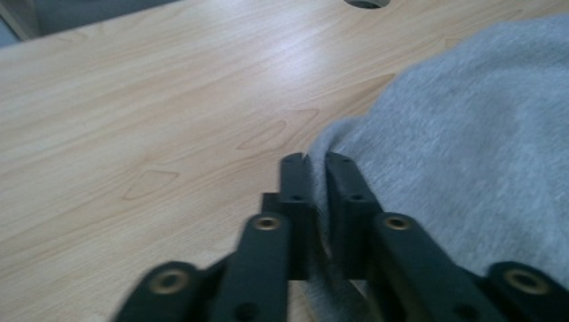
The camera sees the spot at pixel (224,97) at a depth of 20 cm.
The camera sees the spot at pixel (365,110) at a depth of 20 cm.
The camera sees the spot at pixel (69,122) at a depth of 19 cm.
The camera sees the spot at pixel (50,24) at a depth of 127 cm.
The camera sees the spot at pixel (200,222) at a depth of 15 cm.
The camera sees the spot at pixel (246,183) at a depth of 17 cm.
